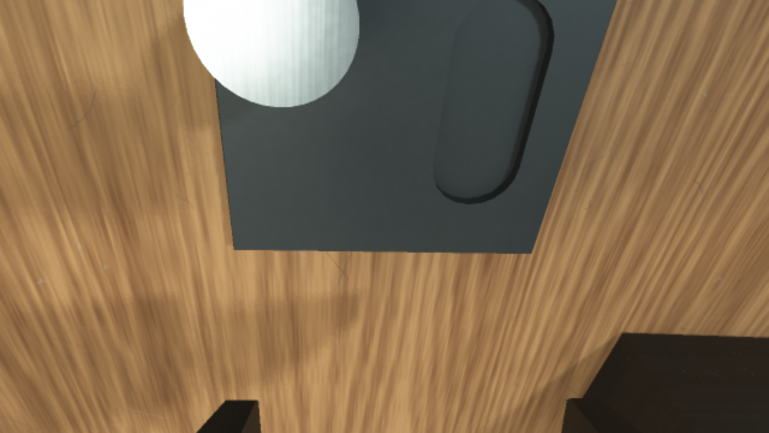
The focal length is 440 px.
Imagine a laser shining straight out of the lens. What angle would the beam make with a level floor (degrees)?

57 deg

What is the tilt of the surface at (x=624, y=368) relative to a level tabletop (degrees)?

90 deg

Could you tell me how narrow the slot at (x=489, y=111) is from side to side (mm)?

31 millimeters

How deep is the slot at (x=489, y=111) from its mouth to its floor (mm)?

4 millimeters

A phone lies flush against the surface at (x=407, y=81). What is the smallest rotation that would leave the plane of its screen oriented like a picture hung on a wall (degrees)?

90 deg

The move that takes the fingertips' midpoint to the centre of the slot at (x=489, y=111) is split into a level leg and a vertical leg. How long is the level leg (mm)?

55 millimeters

